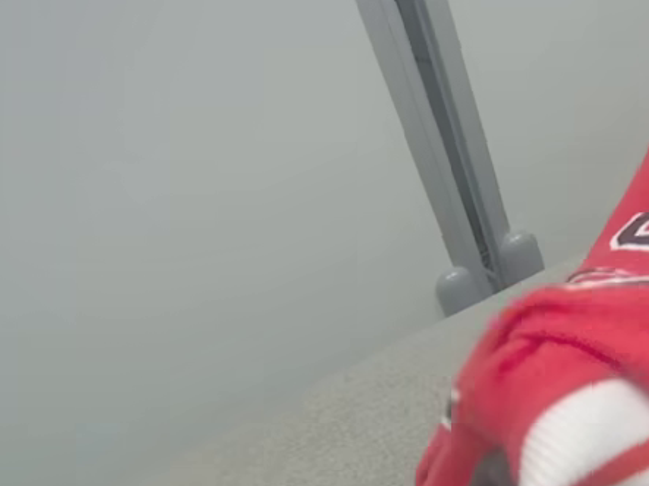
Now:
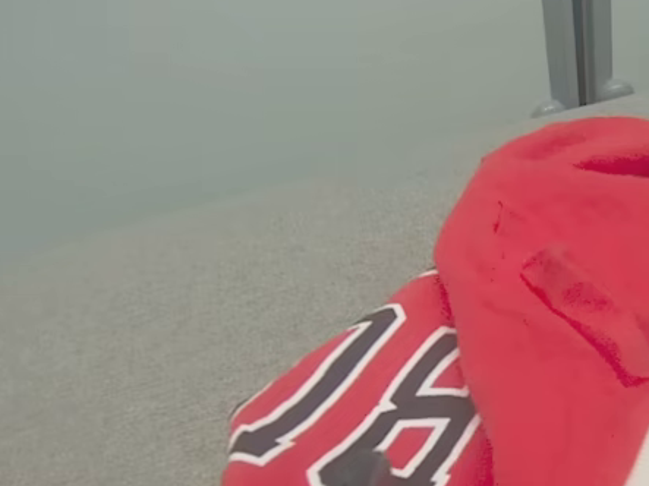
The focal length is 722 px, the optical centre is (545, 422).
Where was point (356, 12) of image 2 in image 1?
[226, 240]
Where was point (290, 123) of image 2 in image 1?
[177, 363]
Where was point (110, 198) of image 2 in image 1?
out of view
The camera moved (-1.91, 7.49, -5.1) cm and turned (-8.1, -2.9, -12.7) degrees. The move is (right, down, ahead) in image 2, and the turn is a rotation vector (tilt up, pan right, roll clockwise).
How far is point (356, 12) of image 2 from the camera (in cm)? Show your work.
Match in image 1: (226, 240)
Lens distortion: too large to triangulate
Estimated depth ≈ 60.4 cm
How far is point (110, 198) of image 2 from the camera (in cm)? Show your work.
Match in image 1: out of view, so can't triangulate
Estimated depth ≈ 63.7 cm
